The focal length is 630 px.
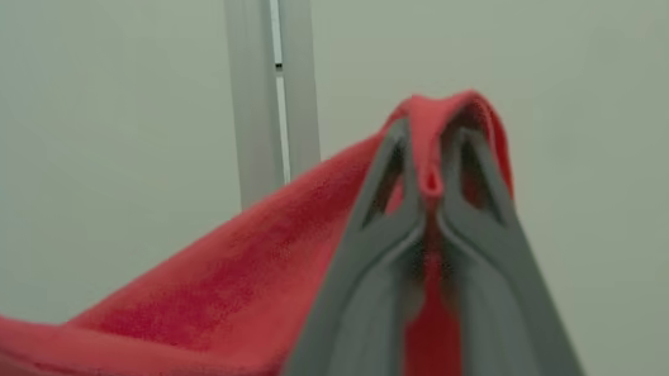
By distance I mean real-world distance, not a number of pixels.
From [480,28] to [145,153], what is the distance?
341 millimetres

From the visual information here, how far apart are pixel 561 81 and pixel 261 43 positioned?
27.0 cm

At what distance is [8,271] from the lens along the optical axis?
698 millimetres

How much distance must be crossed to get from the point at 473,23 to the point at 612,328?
0.277 m

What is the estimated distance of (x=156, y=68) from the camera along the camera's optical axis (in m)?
0.610

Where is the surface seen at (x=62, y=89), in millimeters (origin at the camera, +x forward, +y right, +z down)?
(646, -268, -100)

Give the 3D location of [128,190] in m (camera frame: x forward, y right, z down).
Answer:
(0.639, -0.197, 0.000)

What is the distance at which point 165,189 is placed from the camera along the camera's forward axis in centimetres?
62.6

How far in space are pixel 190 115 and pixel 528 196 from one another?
1.049 feet

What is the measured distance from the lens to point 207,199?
0.613 metres

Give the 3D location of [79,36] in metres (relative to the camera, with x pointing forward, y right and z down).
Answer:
(0.632, -0.251, -0.151)

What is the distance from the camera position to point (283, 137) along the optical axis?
0.581 metres

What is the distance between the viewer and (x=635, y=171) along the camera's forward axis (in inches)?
19.15

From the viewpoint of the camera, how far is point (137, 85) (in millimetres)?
619

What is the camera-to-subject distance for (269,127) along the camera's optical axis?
0.582 m

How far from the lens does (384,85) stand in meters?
0.542

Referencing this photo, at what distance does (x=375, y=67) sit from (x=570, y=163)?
18.6 centimetres

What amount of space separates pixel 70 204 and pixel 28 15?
0.195 metres
